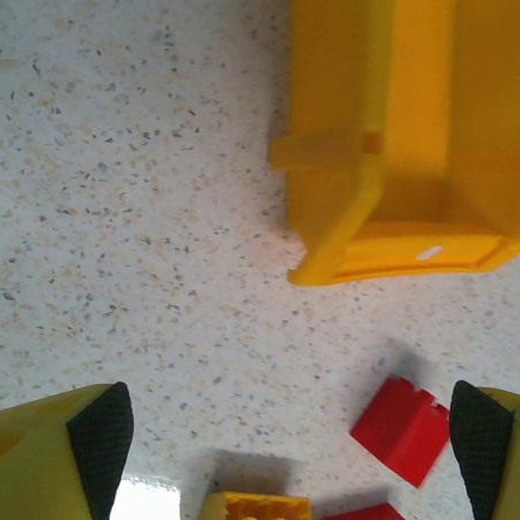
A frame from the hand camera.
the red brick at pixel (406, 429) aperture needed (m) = 0.04
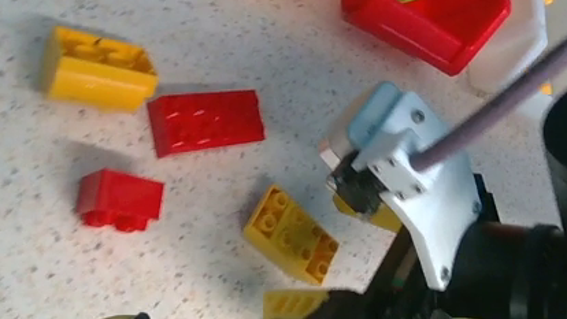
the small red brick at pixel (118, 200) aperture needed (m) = 0.04
